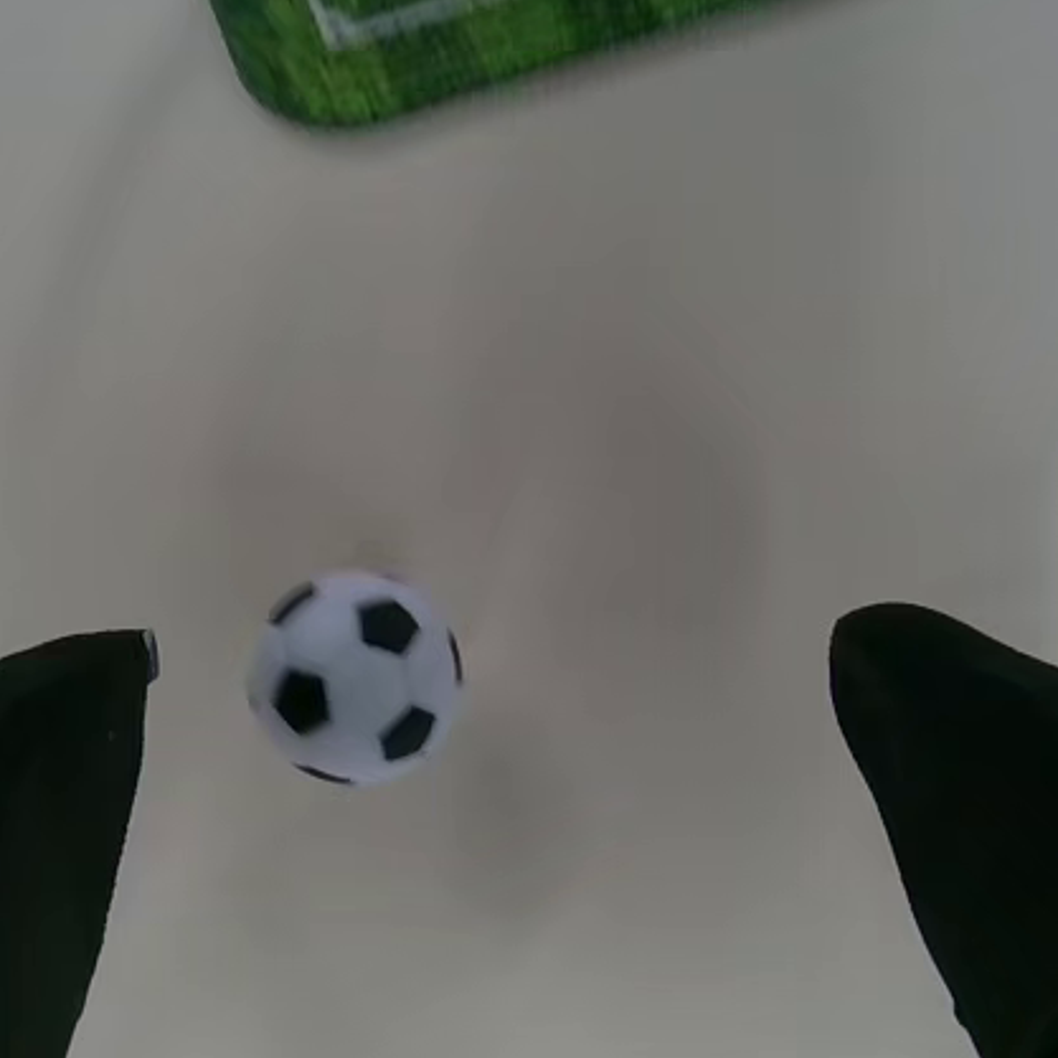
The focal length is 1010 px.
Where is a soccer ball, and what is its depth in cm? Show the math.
Location: (356, 666)
Opposite edges: (257, 654), (454, 703)
Apparent size = sqrt((454 - 257)^2 + (703 - 654)^2) = 203 px
Actual size: about 2.1 cm
Depth = focal length * actual size / apparent size = 1010 * 2.1 / 203 = 10.4 cm
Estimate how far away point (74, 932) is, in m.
0.08
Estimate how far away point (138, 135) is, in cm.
13.7
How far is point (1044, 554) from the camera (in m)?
0.12
